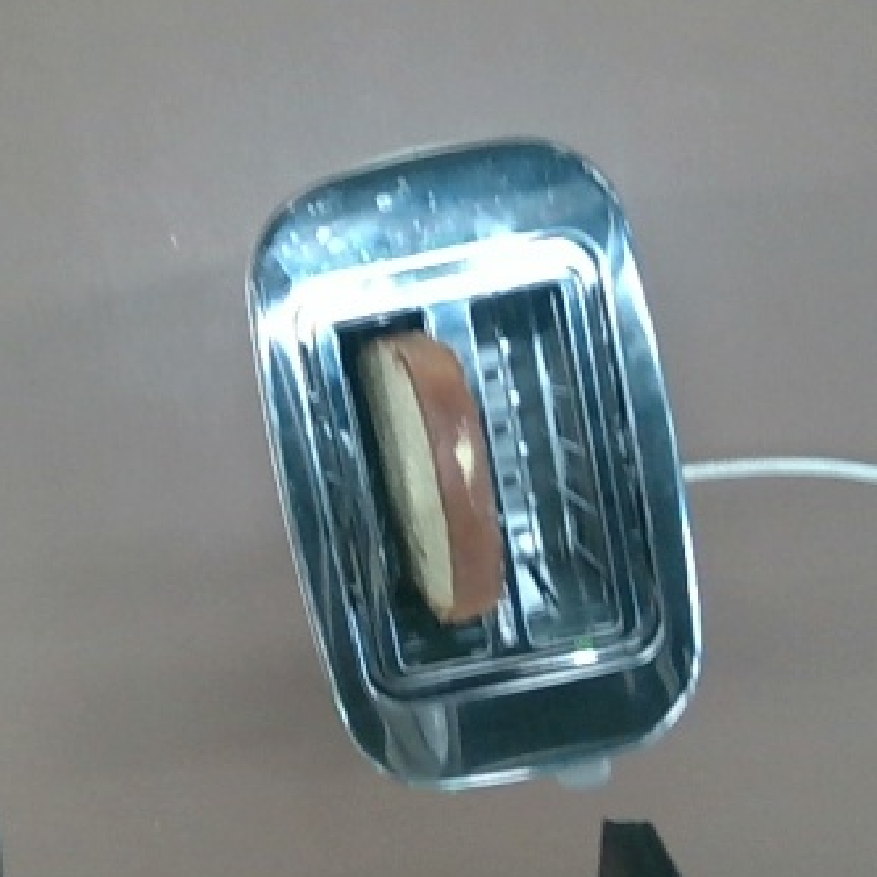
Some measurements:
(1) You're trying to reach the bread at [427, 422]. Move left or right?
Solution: Right
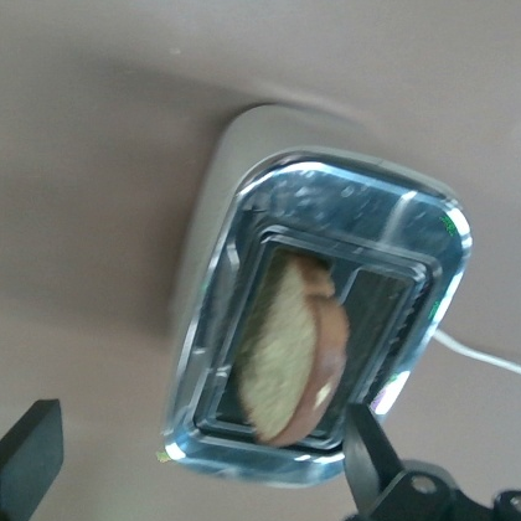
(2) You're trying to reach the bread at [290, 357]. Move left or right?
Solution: Right
